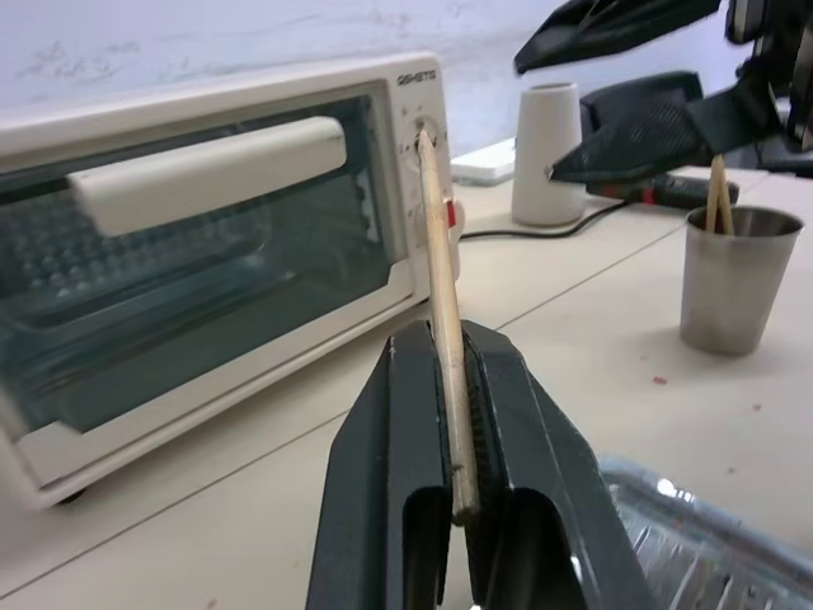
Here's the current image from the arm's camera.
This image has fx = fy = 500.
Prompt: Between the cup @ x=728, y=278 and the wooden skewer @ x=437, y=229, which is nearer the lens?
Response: The wooden skewer is in front.

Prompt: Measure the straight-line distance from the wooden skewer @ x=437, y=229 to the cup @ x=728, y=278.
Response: roughly 26.0 cm

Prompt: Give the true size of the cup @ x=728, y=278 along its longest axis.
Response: About 9.6 cm, I think.

